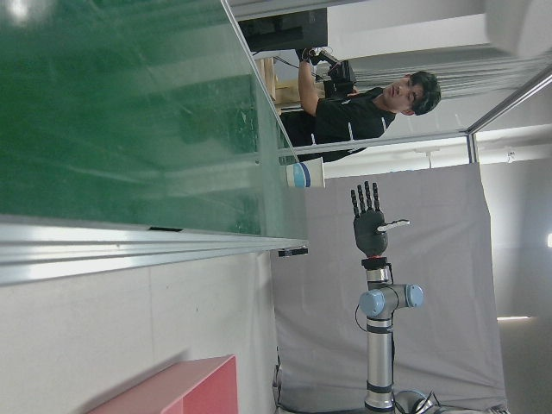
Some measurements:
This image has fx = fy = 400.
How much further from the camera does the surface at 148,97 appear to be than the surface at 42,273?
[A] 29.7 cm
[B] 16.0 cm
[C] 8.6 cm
C
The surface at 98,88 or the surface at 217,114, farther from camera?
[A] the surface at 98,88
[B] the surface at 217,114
B
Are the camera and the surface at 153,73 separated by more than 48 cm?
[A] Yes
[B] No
B
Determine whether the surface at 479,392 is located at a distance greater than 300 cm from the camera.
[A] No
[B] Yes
A
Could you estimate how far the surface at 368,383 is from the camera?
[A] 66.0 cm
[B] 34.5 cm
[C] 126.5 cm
C
